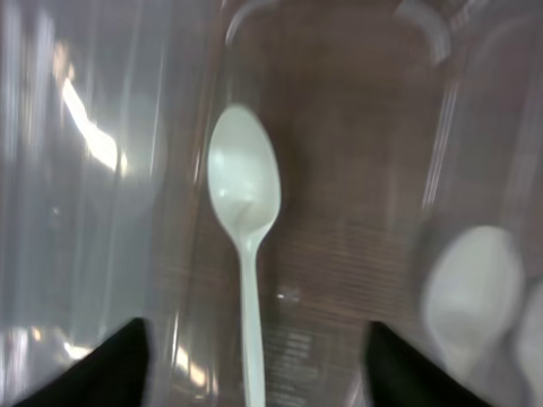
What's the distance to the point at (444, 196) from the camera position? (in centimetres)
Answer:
17.1 centimetres
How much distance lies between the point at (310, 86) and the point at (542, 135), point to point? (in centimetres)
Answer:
10.3 centimetres
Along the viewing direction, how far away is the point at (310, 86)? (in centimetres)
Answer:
17.4 centimetres
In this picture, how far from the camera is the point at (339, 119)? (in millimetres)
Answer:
174 millimetres
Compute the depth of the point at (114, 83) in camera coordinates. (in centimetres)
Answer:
18.8 centimetres
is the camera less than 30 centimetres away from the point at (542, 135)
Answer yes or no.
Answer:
yes
